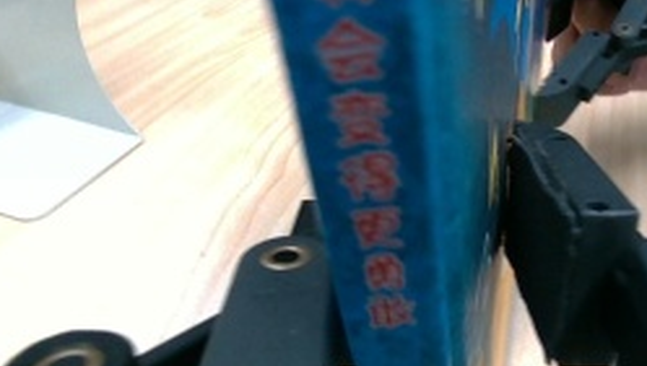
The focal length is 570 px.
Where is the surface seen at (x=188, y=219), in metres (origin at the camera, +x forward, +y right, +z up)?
(0.316, -0.070, -0.019)

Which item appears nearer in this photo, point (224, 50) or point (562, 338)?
point (562, 338)

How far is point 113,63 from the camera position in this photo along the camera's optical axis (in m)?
0.47

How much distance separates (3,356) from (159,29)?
0.34m

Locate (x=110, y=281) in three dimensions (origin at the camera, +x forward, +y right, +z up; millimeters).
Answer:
(282, -98, -46)

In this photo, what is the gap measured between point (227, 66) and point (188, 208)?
0.583ft

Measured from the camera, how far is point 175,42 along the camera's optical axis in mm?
501

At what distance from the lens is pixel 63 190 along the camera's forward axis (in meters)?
0.34

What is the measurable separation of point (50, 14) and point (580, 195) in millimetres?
346

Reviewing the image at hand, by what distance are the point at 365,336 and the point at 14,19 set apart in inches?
14.53

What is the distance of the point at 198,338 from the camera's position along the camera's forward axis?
0.08m

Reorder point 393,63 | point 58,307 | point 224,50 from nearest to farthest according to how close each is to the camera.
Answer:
point 393,63, point 58,307, point 224,50

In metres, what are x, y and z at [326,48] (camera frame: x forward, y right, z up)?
(0.045, 0.000, 0.011)

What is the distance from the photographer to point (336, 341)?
6.9 centimetres

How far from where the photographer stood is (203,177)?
0.35 metres

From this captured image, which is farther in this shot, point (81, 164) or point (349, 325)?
point (81, 164)

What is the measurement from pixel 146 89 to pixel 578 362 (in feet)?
1.31

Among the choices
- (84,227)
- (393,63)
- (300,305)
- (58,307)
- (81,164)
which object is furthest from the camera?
(81,164)

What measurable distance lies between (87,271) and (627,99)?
38.1 cm

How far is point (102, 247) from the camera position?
30.0 centimetres

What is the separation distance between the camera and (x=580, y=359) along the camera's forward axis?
82mm

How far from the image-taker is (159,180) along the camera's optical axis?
34.5cm

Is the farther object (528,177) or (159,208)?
(159,208)
